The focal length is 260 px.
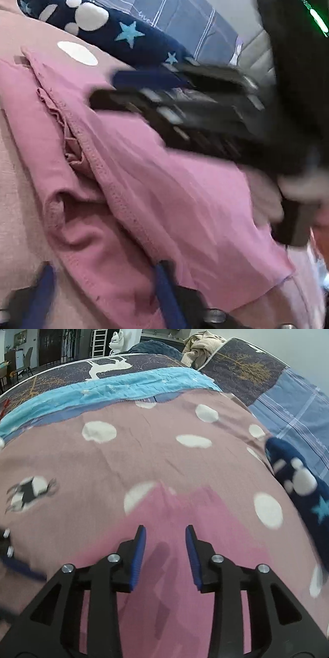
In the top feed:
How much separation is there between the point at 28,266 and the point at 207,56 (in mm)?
1434

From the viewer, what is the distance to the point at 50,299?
90mm

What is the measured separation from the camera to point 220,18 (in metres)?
1.32

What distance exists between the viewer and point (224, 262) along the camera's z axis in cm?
20.9

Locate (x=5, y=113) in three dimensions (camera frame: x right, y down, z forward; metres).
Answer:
(-0.109, -0.040, 0.155)

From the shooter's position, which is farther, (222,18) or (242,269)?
(222,18)

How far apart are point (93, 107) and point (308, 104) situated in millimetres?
114

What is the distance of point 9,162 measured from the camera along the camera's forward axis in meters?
0.13

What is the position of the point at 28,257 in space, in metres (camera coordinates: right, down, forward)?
(-0.061, 0.042, 0.101)

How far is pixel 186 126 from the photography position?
0.354 ft

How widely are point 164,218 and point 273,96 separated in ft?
0.36

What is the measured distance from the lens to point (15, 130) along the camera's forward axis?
0.14 m

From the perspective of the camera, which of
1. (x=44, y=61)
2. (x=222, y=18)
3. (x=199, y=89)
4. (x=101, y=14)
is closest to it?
(x=199, y=89)

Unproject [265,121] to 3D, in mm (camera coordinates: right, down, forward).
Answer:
(44, -19, 107)

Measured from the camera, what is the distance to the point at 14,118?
0.14 metres

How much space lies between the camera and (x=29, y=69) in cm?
19.1

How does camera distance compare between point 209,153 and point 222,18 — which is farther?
point 222,18

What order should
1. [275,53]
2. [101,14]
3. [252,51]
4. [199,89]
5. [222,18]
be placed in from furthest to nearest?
[252,51] → [222,18] → [101,14] → [199,89] → [275,53]

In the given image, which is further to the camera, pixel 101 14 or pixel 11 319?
pixel 101 14

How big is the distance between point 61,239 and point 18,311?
52 millimetres

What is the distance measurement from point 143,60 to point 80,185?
0.39 meters

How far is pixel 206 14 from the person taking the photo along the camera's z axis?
123.9 centimetres

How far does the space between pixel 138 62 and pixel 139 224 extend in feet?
1.32
